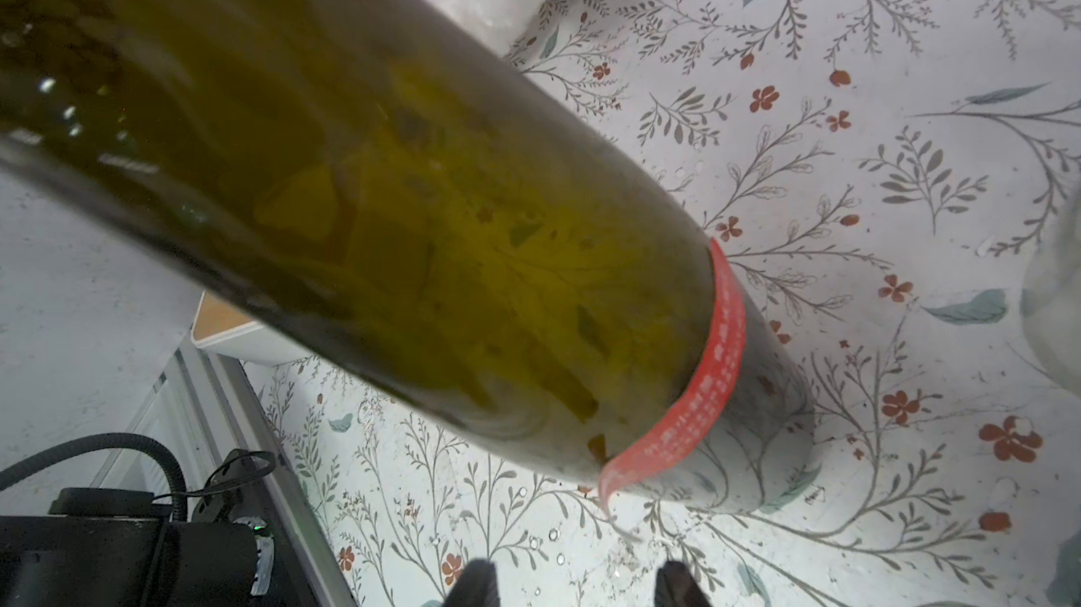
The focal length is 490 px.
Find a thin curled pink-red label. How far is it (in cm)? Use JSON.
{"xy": [670, 441], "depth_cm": 11.6}
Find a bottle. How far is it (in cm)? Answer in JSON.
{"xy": [253, 72], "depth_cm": 6.0}
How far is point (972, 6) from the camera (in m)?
0.247
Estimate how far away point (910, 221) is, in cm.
22.8
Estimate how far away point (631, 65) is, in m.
0.352
